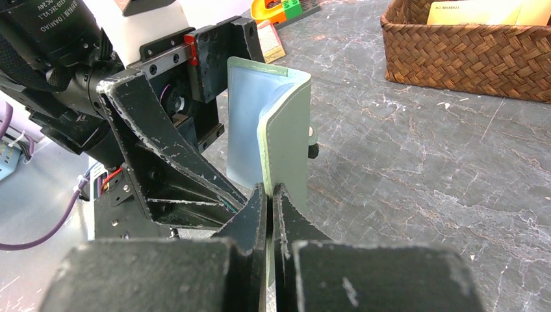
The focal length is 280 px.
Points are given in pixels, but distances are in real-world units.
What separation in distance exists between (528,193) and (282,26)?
453mm

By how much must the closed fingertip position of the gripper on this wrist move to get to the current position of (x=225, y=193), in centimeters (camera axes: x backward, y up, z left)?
(-1.1, -0.4, 2.6)

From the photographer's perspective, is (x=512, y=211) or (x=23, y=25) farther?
(x=512, y=211)

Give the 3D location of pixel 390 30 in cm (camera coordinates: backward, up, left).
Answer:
(-29.2, 13.2, -12.2)

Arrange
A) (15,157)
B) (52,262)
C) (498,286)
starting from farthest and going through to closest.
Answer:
1. (15,157)
2. (52,262)
3. (498,286)

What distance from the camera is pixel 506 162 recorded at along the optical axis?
0.797 feet

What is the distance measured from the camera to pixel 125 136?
0.144 meters

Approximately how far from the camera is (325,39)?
45.5 centimetres

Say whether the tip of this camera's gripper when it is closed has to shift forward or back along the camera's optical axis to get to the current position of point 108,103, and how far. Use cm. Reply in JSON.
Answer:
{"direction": "back", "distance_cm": 1.8}

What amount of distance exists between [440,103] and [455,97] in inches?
0.66

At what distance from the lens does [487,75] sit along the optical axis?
26.8 cm

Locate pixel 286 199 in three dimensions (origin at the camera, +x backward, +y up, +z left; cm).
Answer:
(-11.5, -1.8, -0.5)

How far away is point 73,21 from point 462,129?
1.099ft

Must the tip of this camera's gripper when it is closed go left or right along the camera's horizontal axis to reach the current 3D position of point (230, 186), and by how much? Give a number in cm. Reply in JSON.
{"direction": "left", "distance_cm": 2.4}

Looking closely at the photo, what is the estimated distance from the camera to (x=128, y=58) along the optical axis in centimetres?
16.0

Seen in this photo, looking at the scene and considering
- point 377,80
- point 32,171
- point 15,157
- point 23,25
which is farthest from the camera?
point 15,157

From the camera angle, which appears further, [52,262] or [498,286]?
[52,262]

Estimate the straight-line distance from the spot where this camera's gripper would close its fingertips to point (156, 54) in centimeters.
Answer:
10.6

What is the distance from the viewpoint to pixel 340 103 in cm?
36.1

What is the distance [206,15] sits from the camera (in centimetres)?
65.9

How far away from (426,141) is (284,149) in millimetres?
209

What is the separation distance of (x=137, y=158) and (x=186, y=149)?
0.028m

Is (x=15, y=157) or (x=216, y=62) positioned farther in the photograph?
(x=15, y=157)

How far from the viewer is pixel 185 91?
0.200 m

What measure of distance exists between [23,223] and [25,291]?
0.524 ft

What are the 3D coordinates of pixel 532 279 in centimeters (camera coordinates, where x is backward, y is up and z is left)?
(-19.4, -8.5, -17.9)

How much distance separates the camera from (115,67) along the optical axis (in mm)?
196
